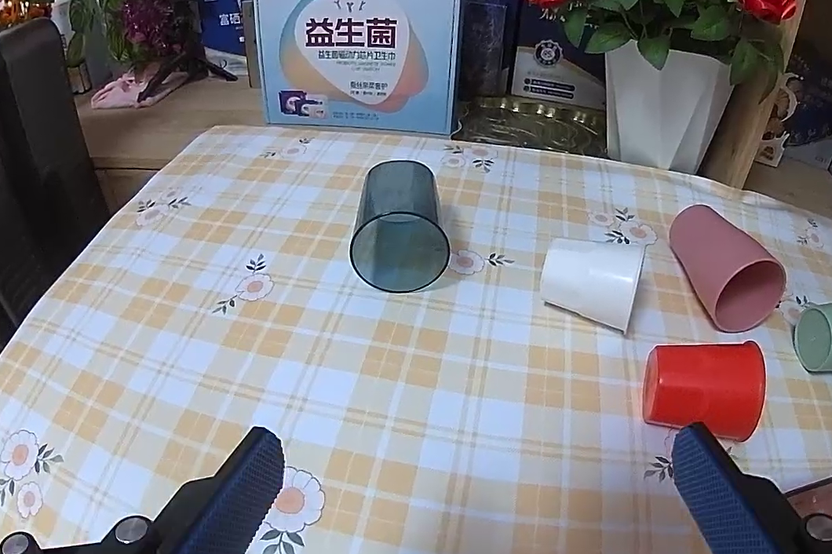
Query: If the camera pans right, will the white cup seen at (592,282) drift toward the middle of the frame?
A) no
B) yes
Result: B
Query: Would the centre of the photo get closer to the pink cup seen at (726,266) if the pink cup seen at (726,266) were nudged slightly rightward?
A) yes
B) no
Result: B
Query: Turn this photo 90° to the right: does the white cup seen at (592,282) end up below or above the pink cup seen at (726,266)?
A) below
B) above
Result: B
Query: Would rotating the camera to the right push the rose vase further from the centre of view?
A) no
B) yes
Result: A
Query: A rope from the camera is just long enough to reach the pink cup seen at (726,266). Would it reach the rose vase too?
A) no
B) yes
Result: A
